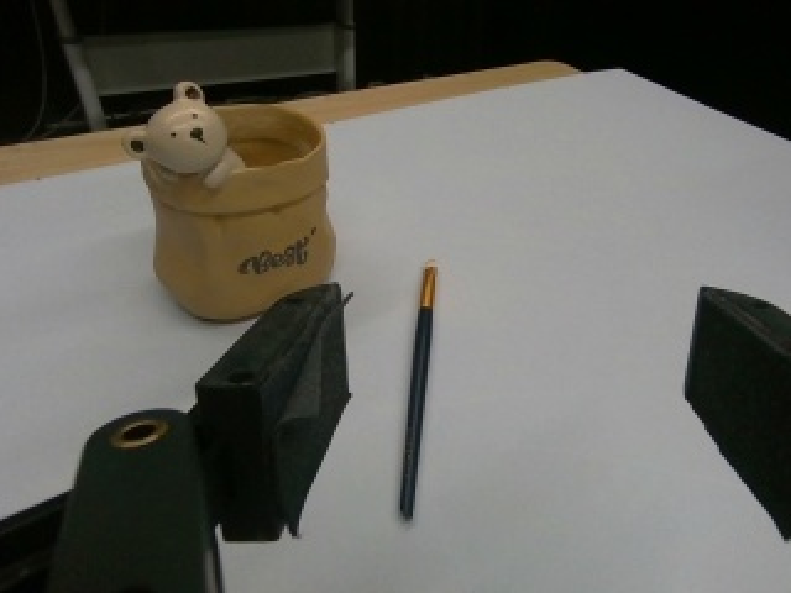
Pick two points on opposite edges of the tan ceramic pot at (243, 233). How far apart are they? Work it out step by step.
Actual span ~ 10.2 cm
Edge pixels: (229, 107), (250, 316)
Span in pixels = sqrt((250 - 229)**2 + (316 - 107)**2) = 210 px
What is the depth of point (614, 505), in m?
0.204
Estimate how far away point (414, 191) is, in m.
0.370
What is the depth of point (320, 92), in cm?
215.5
